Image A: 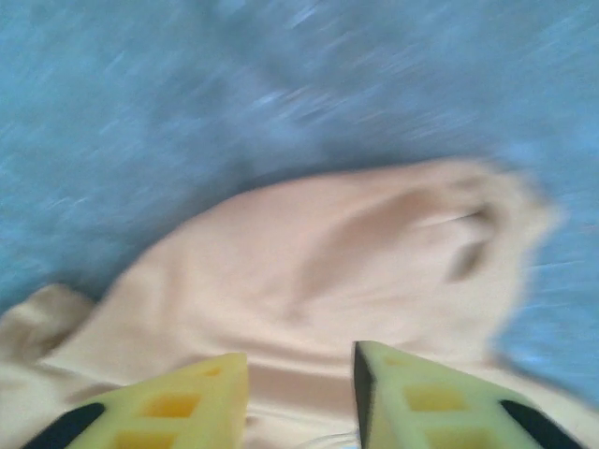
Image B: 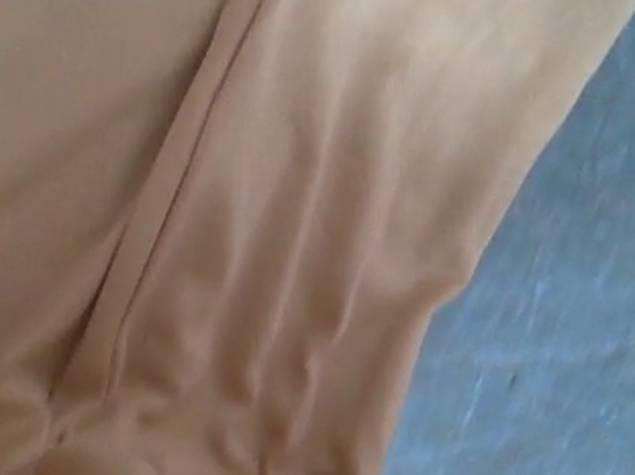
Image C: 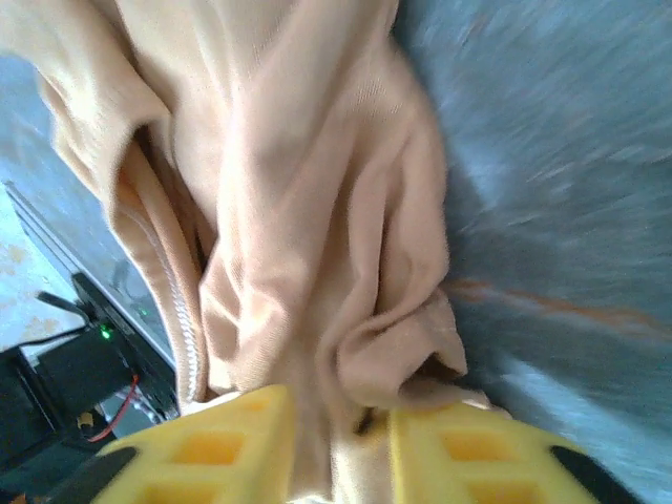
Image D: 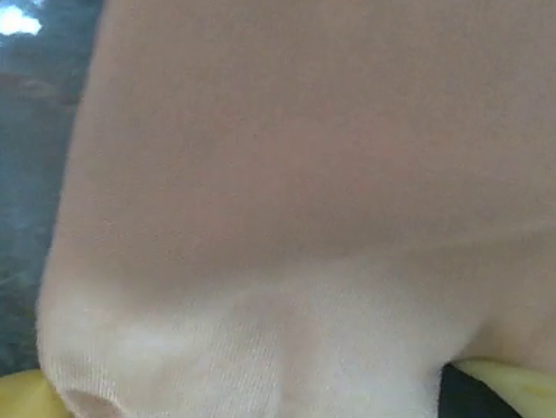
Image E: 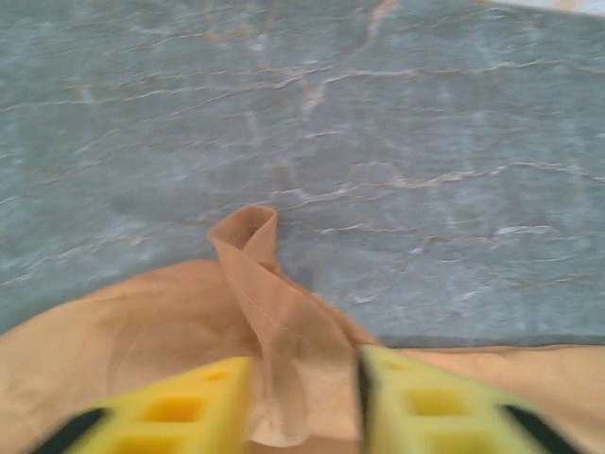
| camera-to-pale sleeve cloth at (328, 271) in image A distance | 16.1 cm |
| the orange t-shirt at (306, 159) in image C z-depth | 8.7 cm |
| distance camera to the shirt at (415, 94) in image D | 6.9 cm |
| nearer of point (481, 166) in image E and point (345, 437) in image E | point (345, 437) in image E |
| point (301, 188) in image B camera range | 21.0 cm |
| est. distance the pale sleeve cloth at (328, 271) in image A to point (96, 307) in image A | 9.3 cm |
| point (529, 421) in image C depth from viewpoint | 10.2 cm |
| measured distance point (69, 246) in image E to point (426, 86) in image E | 23.2 cm |
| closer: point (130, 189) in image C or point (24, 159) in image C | point (130, 189) in image C |
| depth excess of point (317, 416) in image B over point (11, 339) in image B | 7.4 cm |
